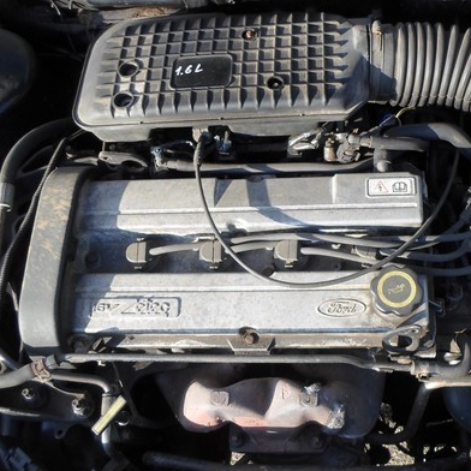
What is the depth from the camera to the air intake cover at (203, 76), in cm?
79.8
